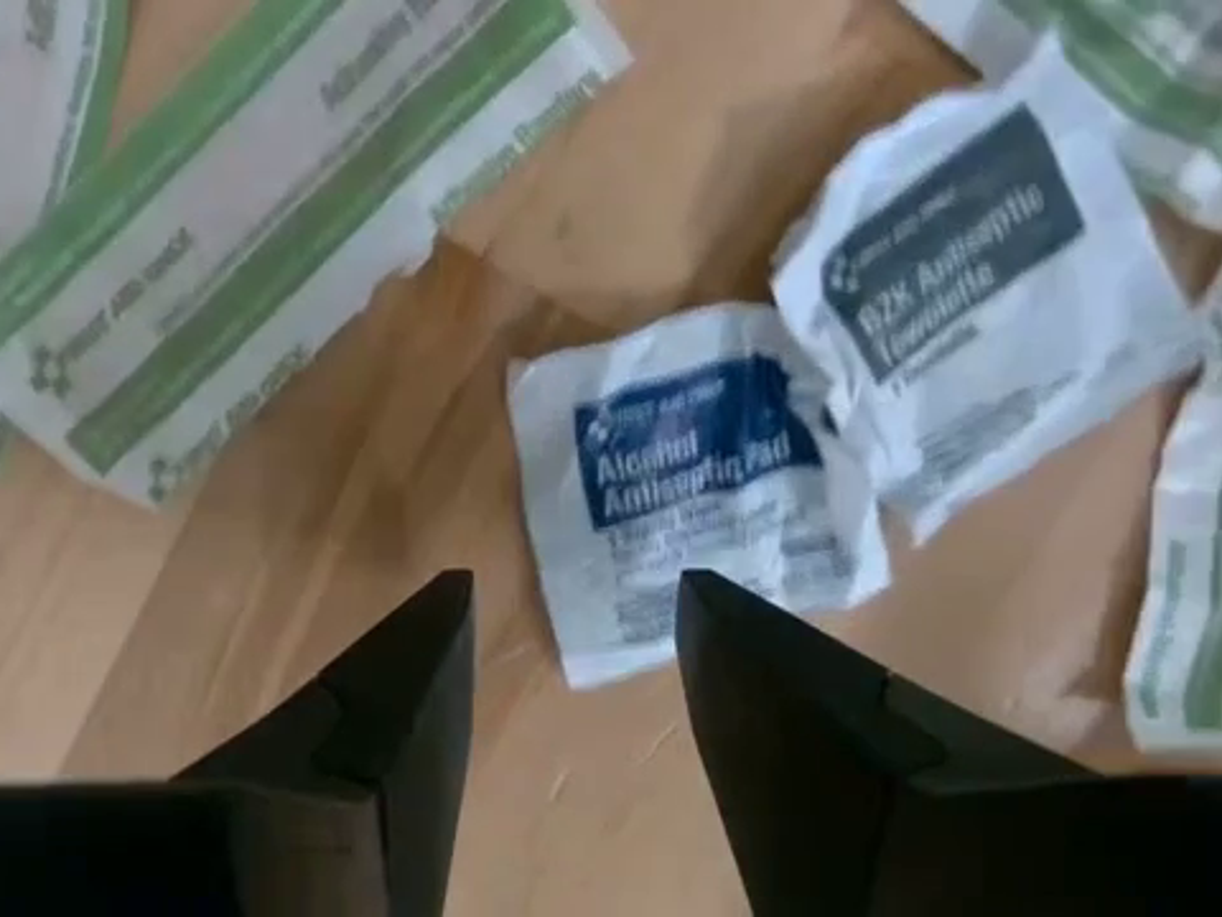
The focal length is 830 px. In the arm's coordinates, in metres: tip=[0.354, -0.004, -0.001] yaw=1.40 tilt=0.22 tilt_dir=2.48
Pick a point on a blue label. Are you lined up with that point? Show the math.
Blue label: at (691, 485)
Spot straight below the gripper: (574, 585)
Offset right in the image ≈ 0.016 m
Offset up in the image ≈ 0.014 m
Image right, in the arm's axes = (cos(yaw), sin(yaw)) = (cos(1.40), sin(1.40)) = (0.170, 0.985)
Image up, in the arm's axes = (-sin(yaw), cos(yaw)) = (-0.985, 0.170)
Move = offset right × image right + offset up × image up = 0.016 × (0.170, 0.985) + 0.014 × (-0.985, 0.170) = (-0.011, 0.018) m
Target = tip + move = (0.354, -0.004) + (-0.011, 0.018) = (0.343, 0.014) m
Distance to move = √((-0.011)² + 0.018²) = 0.021 m
Lined up (within 0.02 m)? 0.021 ≥ 0.02, so no
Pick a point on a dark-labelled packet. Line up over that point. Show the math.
Dark-labelled packet: at (978, 255)
Spot straight below the gripper: (574, 585)
Offset right in the image ≈ 0.055 m
Offset up in the image ≈ 0.046 m
Image right, in the arm's axes = (cos(yaw), sin(yaw)) = (cos(1.40), sin(1.40)) = (0.170, 0.985)
Image up, in the arm's axes = (-sin(yaw), cos(yaw)) = (-0.985, 0.170)
Move = offset right × image right + offset up × image up = 0.055 × (0.170, 0.985) + 0.046 × (-0.985, 0.170) = (-0.036, 0.062) m
Target = tip + move = (0.354, -0.004) + (-0.036, 0.062) = (0.318, 0.058) m
Distance to move = √((-0.036)² + 0.062²) = 0.072 m
Lined up before moving (within 0.02 m)? 0.072 ≥ 0.02, so no
